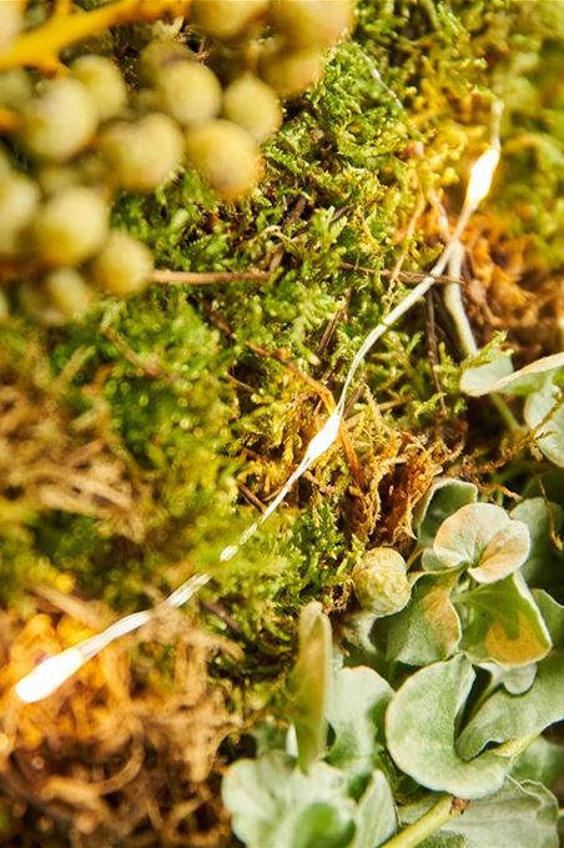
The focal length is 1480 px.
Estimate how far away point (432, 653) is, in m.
0.208
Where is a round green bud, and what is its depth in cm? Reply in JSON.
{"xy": [142, 151], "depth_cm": 17.1}
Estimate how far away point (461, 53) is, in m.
0.228
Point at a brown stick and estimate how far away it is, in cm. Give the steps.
Location: (206, 276)
Edges: (151, 277), (270, 275)
Apparent size = √((270 - 151)² + (277 - 275)²) = 119 px
Real size ≈ 1.5 cm
Depth = focal length · real size / apparent size = 1480 · 1.5 / 119 = 18.7 cm
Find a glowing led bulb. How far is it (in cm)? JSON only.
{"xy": [49, 675], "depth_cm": 17.9}
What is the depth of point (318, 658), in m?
0.187
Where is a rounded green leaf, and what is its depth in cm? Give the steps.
Location: (437, 732)
Edges: (417, 672), (463, 797)
Apparent size = √((463 - 417)² + (797 - 672)²) = 133 px
Real size ≈ 1.8 cm
Depth = focal length · real size / apparent size = 1480 · 1.8 / 133 = 20.0 cm
